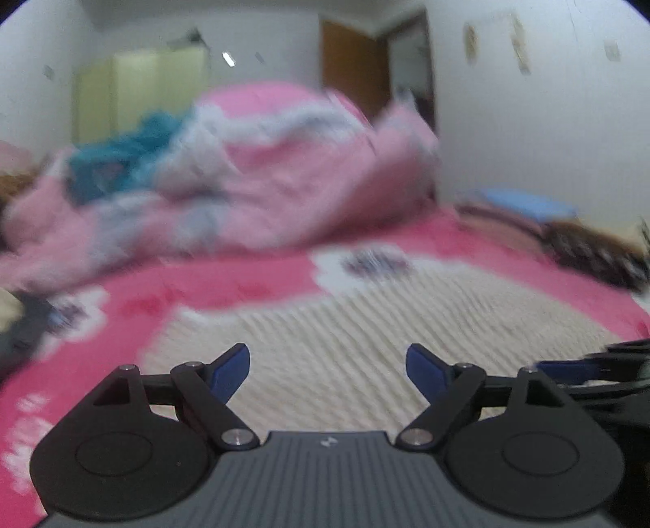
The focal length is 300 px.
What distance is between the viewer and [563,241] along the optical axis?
0.500m

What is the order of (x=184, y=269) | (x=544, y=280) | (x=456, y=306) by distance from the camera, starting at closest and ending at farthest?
1. (x=456, y=306)
2. (x=544, y=280)
3. (x=184, y=269)

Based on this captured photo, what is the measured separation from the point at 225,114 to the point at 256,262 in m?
0.500

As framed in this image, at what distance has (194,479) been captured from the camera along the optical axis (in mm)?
44

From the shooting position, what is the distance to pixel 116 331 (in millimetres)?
361

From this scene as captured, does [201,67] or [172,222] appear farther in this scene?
[201,67]

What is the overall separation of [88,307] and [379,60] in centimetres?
315.7

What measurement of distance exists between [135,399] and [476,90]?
2.225m

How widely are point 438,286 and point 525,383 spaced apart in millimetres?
259

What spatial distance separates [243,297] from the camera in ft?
1.532

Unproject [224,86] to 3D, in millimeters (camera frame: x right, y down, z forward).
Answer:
(-908, -1681, 2161)

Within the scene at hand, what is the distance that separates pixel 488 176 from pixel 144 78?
8.403ft

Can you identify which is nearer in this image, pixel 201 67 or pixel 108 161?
pixel 108 161

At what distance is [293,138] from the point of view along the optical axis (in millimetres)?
768

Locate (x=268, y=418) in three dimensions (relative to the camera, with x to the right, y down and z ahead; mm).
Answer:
(-41, 97, 191)

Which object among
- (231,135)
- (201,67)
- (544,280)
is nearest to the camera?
(544,280)

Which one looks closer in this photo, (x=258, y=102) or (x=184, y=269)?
(x=184, y=269)

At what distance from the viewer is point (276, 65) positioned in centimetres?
221.2

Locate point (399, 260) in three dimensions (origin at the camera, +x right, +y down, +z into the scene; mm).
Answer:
(143, -33, 586)

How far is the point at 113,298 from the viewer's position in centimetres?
46.5

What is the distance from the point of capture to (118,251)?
1.845 ft

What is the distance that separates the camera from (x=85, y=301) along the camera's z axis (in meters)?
0.446

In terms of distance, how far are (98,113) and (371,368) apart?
258.5 centimetres
